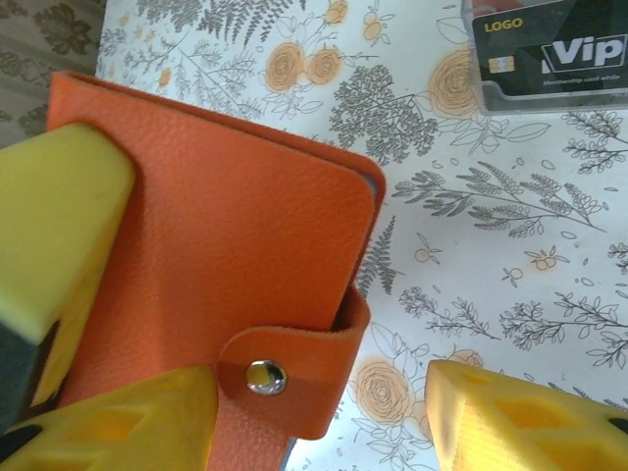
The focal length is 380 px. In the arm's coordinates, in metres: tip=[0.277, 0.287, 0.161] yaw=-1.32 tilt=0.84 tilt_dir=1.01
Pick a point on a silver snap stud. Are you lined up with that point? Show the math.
Silver snap stud: at (266, 376)
Spot straight below the gripper: (321, 381)
Error right in the image ≈ -0.009 m
Error up in the image ≈ 0.002 m
Image right, in the arm's axes = (cos(yaw), sin(yaw)) = (cos(-1.32), sin(-1.32)) = (0.248, -0.969)
Image up, in the arm's axes = (-sin(yaw), cos(yaw)) = (0.969, 0.248)
Move = error right * image right + error up * image up = -0.009 * (0.248, -0.969) + 0.002 * (0.969, 0.248) = (0.000, 0.009) m
New position = tip + move = (0.277, 0.287) + (0.000, 0.009) = (0.277, 0.296) m
Distance to move = sqrt(0.000^2 + 0.009^2) = 0.009 m
Lined up (within 0.02 m)? 0.009 < 0.02, so yes
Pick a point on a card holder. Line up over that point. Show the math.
Card holder: at (225, 225)
Spot straight below the gripper: (321, 381)
Error right in the image ≈ -0.008 m
Error up in the image ≈ 0.037 m
Image right, in the arm's axes = (cos(yaw), sin(yaw)) = (cos(-1.32), sin(-1.32)) = (0.248, -0.969)
Image up, in the arm's axes = (-sin(yaw), cos(yaw)) = (0.969, 0.248)
Move = error right * image right + error up * image up = -0.008 * (0.248, -0.969) + 0.037 * (0.969, 0.248) = (0.034, 0.017) m
New position = tip + move = (0.277, 0.287) + (0.034, 0.017) = (0.311, 0.304) m
Distance to move = sqrt(0.034^2 + 0.017^2) = 0.038 m
Lined up before moving (within 0.02 m)? 0.038 >= 0.02, so no
